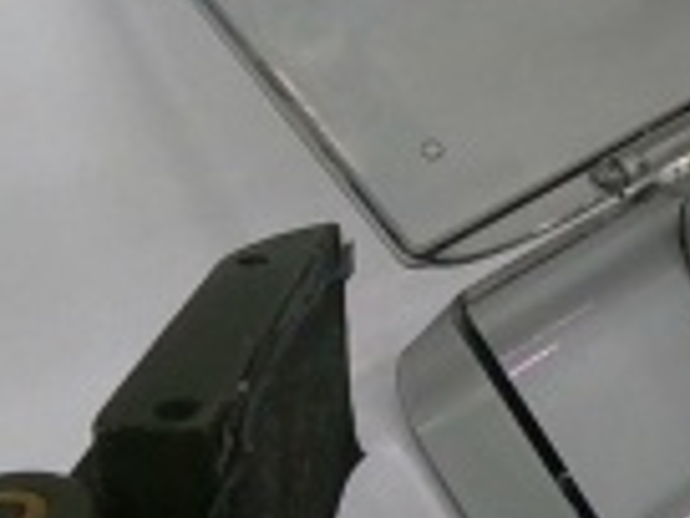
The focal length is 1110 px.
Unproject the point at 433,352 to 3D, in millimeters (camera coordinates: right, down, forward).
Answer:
(12, 13, 148)

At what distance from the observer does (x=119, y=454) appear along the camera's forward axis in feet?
0.240

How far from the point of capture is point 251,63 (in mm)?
165

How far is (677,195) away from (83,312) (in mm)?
101

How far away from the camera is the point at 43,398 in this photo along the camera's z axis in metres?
0.167

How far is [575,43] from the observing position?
203 mm

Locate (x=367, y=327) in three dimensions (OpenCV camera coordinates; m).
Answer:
(0.004, 0.011, 0.179)

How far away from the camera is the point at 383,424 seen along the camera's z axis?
0.571 ft

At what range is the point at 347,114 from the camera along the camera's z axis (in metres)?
0.190

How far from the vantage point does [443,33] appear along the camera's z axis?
0.198 metres

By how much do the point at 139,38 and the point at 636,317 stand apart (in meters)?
0.095

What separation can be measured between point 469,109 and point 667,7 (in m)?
0.049

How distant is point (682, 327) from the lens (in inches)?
7.40

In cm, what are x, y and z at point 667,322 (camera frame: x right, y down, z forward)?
(5.7, 1.1, 18.8)

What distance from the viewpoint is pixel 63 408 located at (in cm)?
16.7
